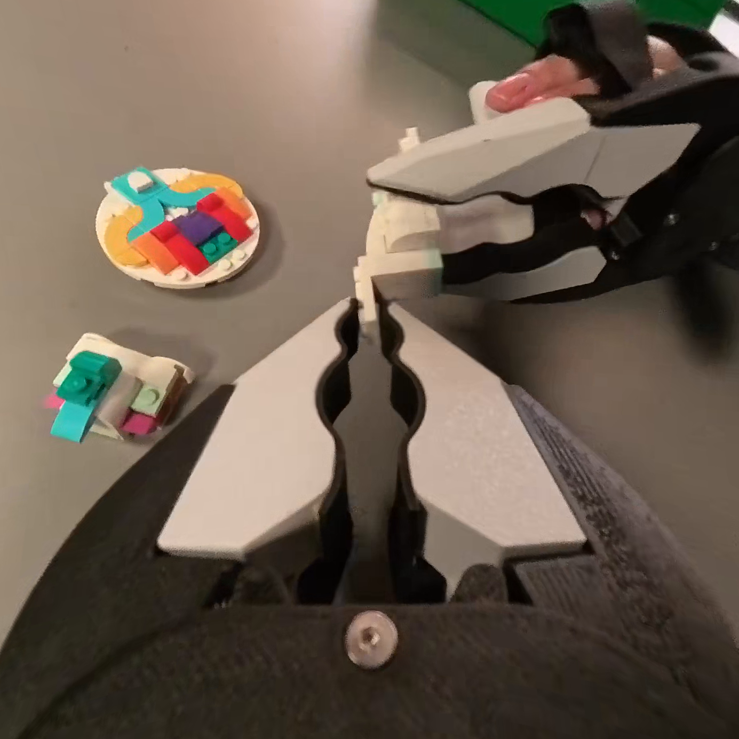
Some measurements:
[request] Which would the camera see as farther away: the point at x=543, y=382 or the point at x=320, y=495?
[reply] The point at x=543, y=382.
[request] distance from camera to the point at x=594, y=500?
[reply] 72 mm.
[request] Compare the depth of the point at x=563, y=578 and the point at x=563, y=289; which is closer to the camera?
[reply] The point at x=563, y=578.
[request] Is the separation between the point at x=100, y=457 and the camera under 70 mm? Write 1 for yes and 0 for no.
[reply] 0
